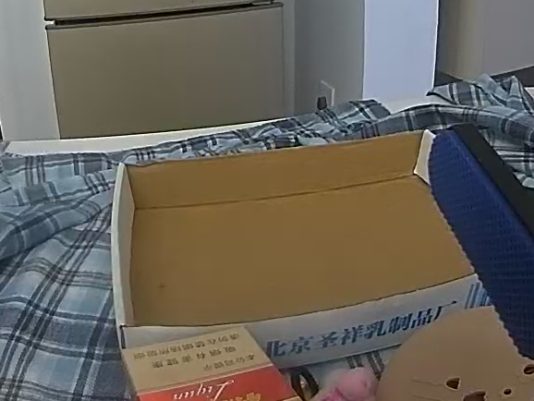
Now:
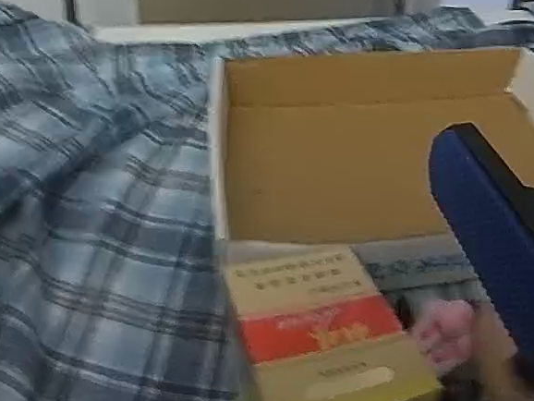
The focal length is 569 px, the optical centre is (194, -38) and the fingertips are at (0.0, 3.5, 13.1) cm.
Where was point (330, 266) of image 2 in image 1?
[225, 344]
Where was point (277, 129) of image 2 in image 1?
[180, 228]
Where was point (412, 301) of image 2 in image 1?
[316, 374]
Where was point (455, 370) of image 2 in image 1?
out of view
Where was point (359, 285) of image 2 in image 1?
[253, 358]
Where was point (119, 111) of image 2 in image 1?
[30, 218]
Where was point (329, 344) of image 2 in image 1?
out of view
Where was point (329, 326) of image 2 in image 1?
[222, 396]
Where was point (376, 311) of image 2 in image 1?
[270, 381]
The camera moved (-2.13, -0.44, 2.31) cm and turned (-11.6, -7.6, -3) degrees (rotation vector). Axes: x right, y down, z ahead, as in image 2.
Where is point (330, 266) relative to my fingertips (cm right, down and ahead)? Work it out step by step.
Same point in image 1: (225, 344)
Lens distortion: too large to triangulate
Depth ≈ 20.2 cm
Right of the camera ≈ 5.5 cm
Down from the camera ≈ 12.3 cm
From the fingertips = (right, down, depth) - fingertips = (5.5, 12.3, 20.2) - (0.0, 3.5, 13.1) = (5.5, 8.8, 7.1) cm
Between the fingers? no
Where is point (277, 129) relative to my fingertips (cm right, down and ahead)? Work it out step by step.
Same point in image 1: (180, 228)
Lens distortion: too large to triangulate
Depth ≈ 37.3 cm
Right of the camera ≈ 5.6 cm
Down from the camera ≈ 11.4 cm
From the fingertips = (right, down, depth) - fingertips = (5.6, 11.4, 37.3) - (0.0, 3.5, 13.1) = (5.6, 7.9, 24.2) cm
Between the fingers? no
